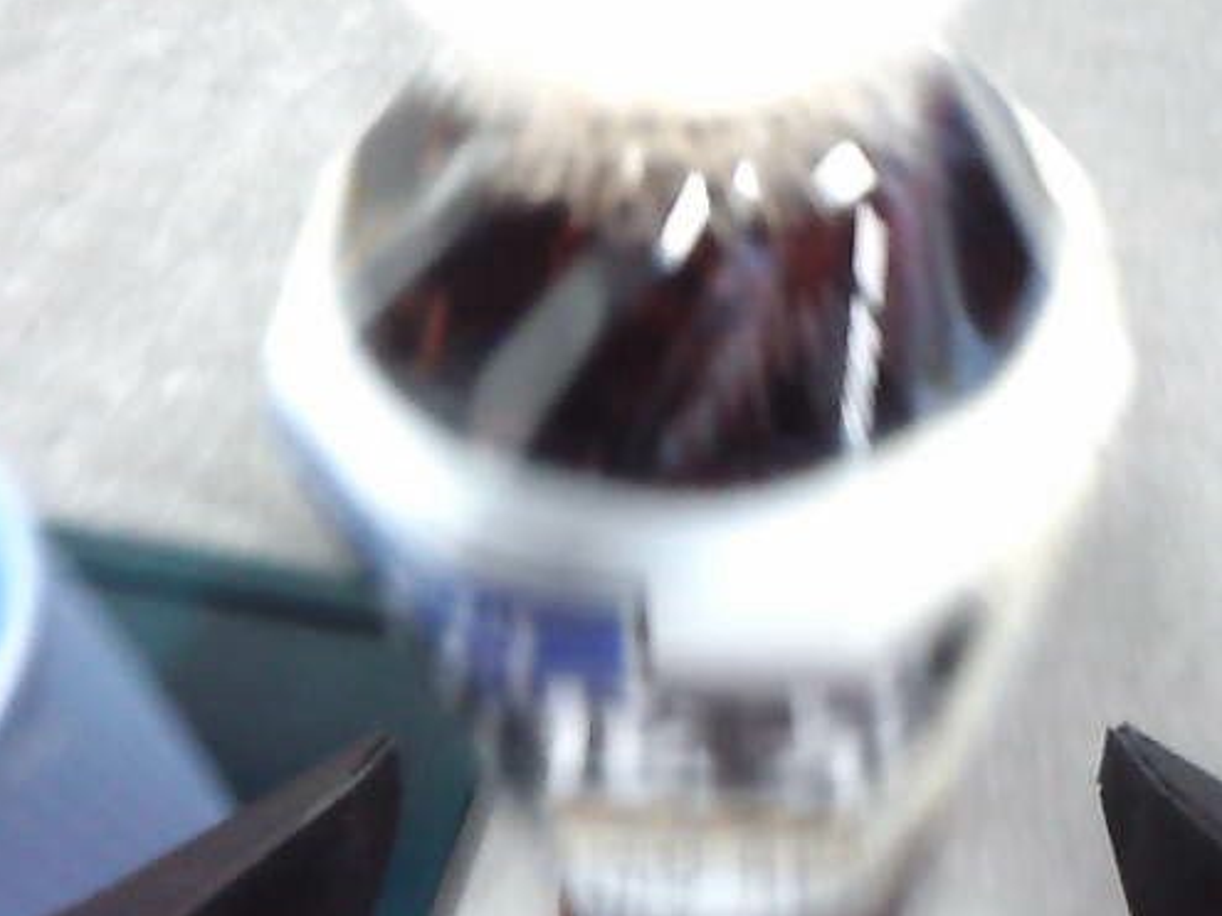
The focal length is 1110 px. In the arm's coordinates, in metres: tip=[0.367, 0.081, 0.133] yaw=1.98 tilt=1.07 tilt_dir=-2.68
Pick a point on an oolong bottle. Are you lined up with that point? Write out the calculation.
Oolong bottle: pixel (699, 356)
Going straight down, the gripper lands at: (759, 768)
Offset right in the image: about 0.002 m
Offset up in the image: about -0.012 m, ignoring height (the point only appears above the landing spot because of the viewpoint)
Image right, in the arm's axes = (cos(yaw), sin(yaw)) = (cos(1.98), sin(1.98)) = (-0.398, 0.917)
Image up, in the arm's axes = (-sin(yaw), cos(yaw)) = (-0.917, -0.398)
Move = offset right * image right + offset up * image up = 0.002 * (-0.398, 0.917) + (-0.012) * (-0.917, -0.398) = (0.010, 0.007) m
Target = tip + move = (0.367, 0.081) + (0.010, 0.007) = (0.377, 0.088) m
Length of the move = sqrt(0.010^2 + 0.007^2) = 0.012 m
Lined up (within 0.02 m)? 0.012 < 0.02, so yes
